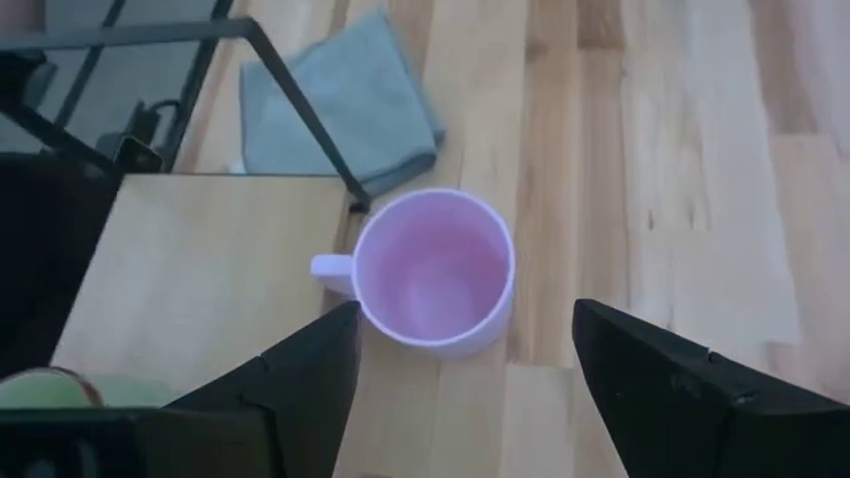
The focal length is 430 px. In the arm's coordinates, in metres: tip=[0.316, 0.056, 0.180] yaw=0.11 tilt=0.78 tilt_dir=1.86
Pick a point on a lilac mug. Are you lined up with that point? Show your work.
Lilac mug: at (429, 271)
Spot straight below the gripper: (494, 380)
Offset right in the picture ~ -0.041 m
Offset up in the picture ~ 0.076 m
Picture right, in the arm's axes = (cos(yaw), sin(yaw)) = (cos(0.11), sin(0.11)) = (0.994, 0.110)
Picture up, in the arm's axes = (-sin(yaw), cos(yaw)) = (-0.110, 0.994)
Move = offset right * picture right + offset up * picture up = -0.041 * (0.994, 0.110) + 0.076 * (-0.110, 0.994) = (-0.049, 0.071) m
New position = tip + move = (0.316, 0.056) + (-0.049, 0.071) = (0.267, 0.127) m
Length of the move = sqrt((-0.049)**2 + 0.071**2) = 0.086 m
Lined up (within 0.02 m)? 0.086 >= 0.02, so no
